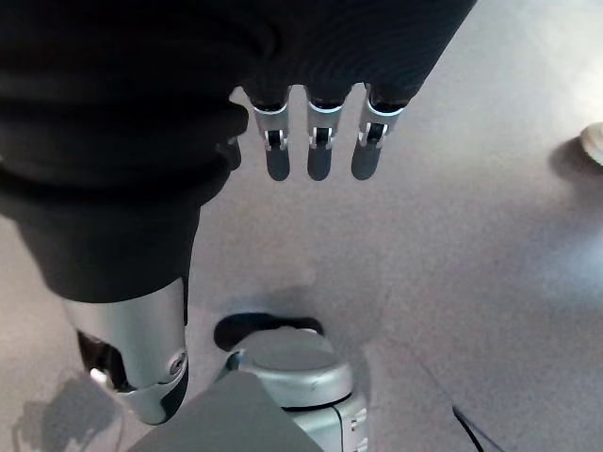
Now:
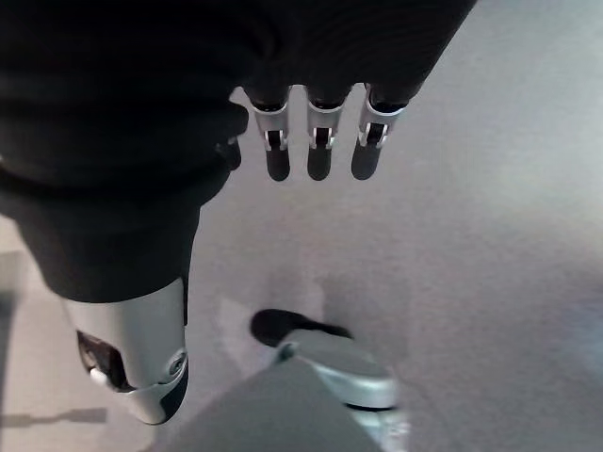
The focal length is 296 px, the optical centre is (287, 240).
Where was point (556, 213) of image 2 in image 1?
[488, 157]
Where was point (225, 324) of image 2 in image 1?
[192, 339]
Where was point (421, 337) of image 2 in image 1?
[387, 304]
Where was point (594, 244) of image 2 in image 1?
[528, 179]
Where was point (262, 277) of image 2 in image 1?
[220, 282]
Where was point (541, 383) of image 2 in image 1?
[504, 321]
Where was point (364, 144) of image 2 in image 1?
on the gripper
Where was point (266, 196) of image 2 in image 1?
hidden
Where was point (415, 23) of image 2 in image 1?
on the gripper
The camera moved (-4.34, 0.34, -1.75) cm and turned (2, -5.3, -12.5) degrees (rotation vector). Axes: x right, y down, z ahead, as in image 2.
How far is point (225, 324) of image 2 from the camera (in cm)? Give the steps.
Match in image 1: (192, 339)
Lens distortion: small
With the camera's turn undone = (192, 339) rotated by (-2, 5.3, 12.5) degrees = (201, 328)
Disparity in x = 201 - 225 = -24 px
Pixels from centre = 201 - 287 = -86 px
Depth = (focal length * move right - pixels from centre * move ahead) / disparity = (296 * (-4.34) - (-86) * (-1.75)) / (-24) = (-1284.64 - 150.5) / (-24) = -1435.14 / (-24) = 59.8 cm
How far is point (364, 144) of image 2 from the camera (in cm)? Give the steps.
Match in image 1: it moves with the camera, so can't triangulate
Depth ≈ 16.6 cm
